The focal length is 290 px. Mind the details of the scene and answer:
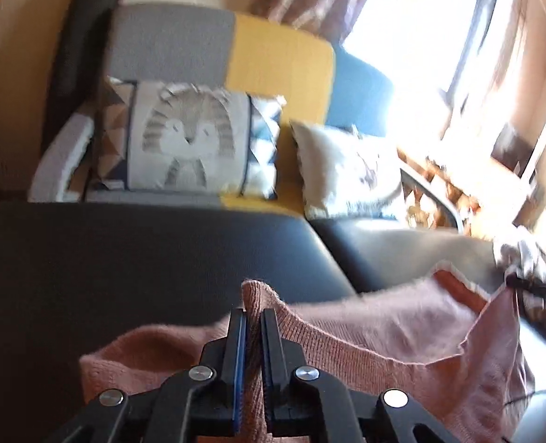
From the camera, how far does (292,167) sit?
3.080 feet

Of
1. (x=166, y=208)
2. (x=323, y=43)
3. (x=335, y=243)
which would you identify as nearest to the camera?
(x=166, y=208)

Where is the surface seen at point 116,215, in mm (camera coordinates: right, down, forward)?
(-192, -10, 319)

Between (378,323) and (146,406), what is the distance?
23.1cm

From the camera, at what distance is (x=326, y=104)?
94.9 centimetres

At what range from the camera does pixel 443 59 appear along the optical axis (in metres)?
1.434

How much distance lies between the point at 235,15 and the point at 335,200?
2.221 feet

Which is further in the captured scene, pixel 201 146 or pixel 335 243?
pixel 201 146

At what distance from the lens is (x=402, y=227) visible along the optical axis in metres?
0.563

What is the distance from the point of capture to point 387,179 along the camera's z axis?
100.1cm

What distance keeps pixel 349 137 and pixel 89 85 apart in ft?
2.820

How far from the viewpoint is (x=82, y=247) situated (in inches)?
10.27

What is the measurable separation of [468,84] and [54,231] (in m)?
2.195

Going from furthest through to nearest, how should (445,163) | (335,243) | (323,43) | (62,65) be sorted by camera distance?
1. (445,163)
2. (323,43)
3. (62,65)
4. (335,243)

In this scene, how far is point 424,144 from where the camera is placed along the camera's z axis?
146.3 cm

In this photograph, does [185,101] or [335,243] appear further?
[185,101]

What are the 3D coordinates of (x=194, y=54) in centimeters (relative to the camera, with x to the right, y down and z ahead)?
(-21.8, -49.2, 71.7)

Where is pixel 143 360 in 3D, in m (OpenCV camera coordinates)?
(-0.090, 0.098, 0.170)

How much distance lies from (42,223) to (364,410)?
365 mm

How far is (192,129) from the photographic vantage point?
2.276 ft

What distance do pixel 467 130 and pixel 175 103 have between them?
1804mm

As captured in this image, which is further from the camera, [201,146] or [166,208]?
[201,146]

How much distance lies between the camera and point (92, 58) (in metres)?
0.631
